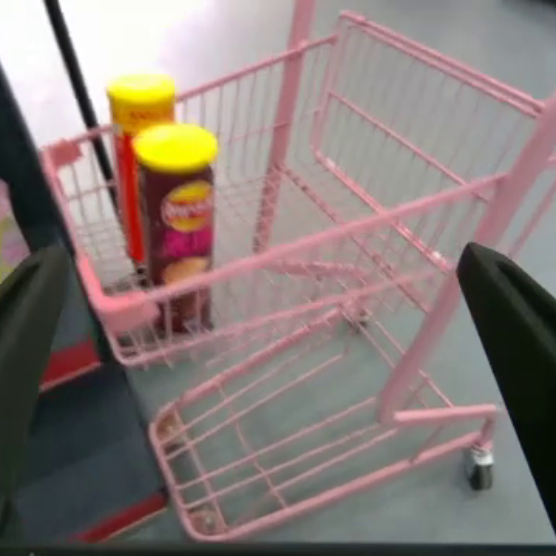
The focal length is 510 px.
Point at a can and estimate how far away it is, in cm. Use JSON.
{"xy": [142, 91], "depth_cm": 50.6}
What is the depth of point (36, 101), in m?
2.094
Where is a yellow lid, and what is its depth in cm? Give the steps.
Pixel: (173, 145)
Edge pixels: (133, 148), (216, 148)
Span in pixels = 216 − 133 = 83 px
True span ≈ 6.8 cm
Distance = focal length × true span / span in pixels = 510 × 6.8 / 83 = 41.8 cm
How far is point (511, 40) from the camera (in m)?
2.378
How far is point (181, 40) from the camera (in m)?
2.375
